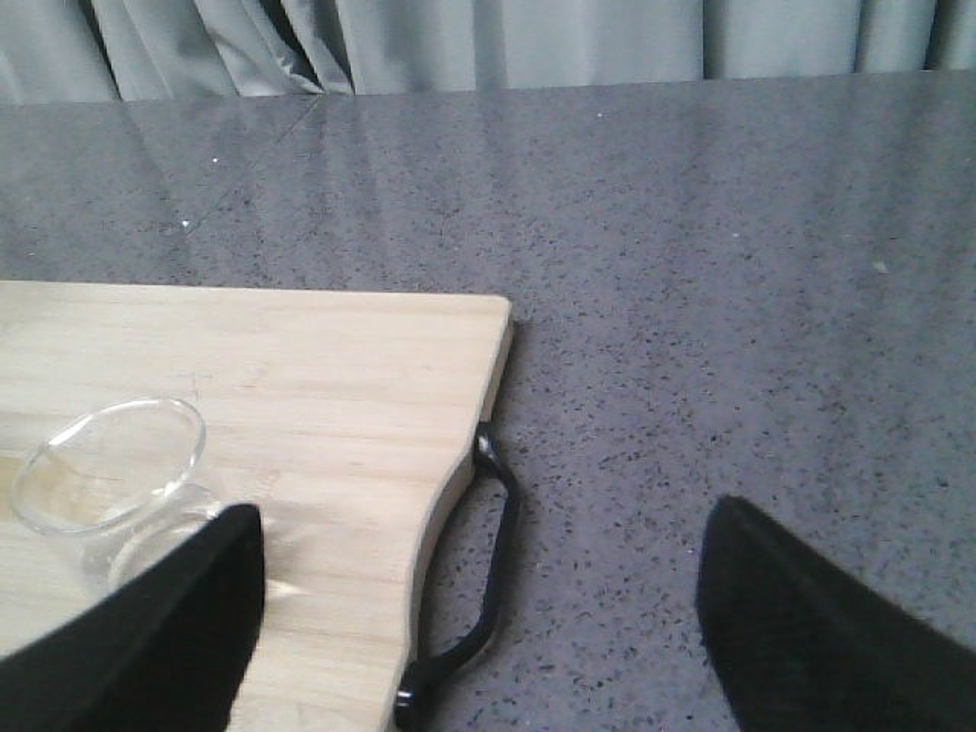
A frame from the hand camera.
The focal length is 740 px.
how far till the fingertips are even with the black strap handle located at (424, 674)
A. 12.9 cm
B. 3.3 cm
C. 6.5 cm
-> C
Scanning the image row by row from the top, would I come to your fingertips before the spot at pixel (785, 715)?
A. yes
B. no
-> A
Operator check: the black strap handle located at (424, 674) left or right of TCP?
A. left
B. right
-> A
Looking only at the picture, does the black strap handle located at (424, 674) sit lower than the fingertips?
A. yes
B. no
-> A
